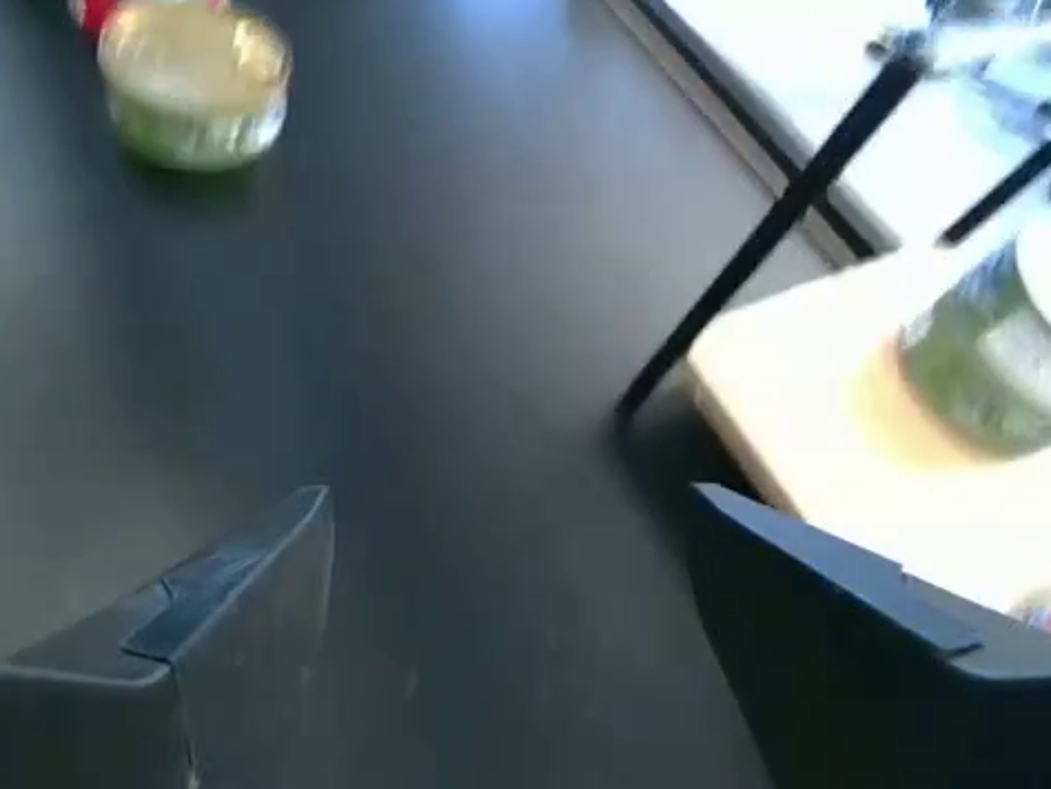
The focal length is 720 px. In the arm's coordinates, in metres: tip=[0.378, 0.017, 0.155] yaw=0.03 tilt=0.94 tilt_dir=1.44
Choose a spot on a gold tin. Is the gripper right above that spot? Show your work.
Gold tin: pixel (194, 58)
Where the gripper would land: (376, 698)
Offset right in the image ≈ -0.106 m
Offset up in the image ≈ 0.266 m
Image right, in the arm's axes = (cos(yaw), sin(yaw)) = (cos(0.03), sin(0.03)) = (1.000, 0.030)
Image up, in the arm's axes = (-sin(yaw), cos(yaw)) = (-0.030, 1.000)
Move = offset right × image right + offset up × image up = -0.106 × (1.000, 0.030) + 0.266 × (-0.030, 1.000) = (-0.114, 0.263) m
Target = tip + move = (0.378, 0.017) + (-0.114, 0.263) = (0.264, 0.280) m
Length of the move = √((-0.114)² + 0.263²) = 0.287 m
Lined up (within 0.02 m)? 0.287 ≥ 0.02, so no
